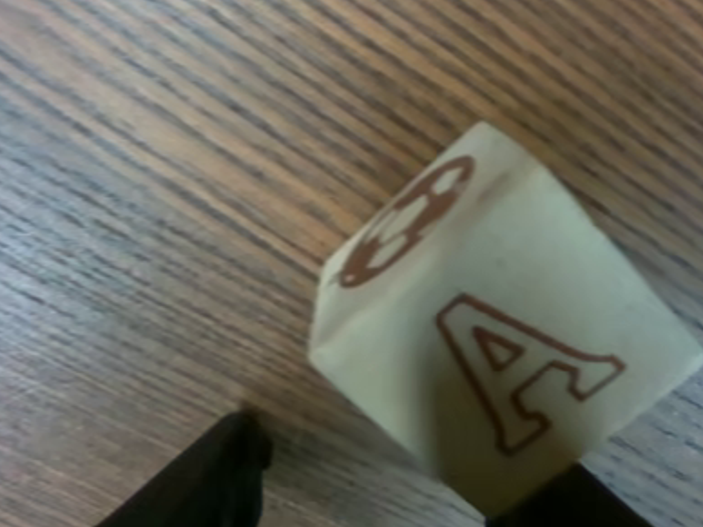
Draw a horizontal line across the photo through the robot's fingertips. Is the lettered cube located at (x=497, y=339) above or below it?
The lettered cube located at (x=497, y=339) appears above the robot's fingertips in the photo.

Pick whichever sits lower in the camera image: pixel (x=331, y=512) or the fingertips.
In the camera image, pixel (x=331, y=512) appears lower than the fingertips.

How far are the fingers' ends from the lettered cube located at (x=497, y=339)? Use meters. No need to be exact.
It measures 0.05 meters.

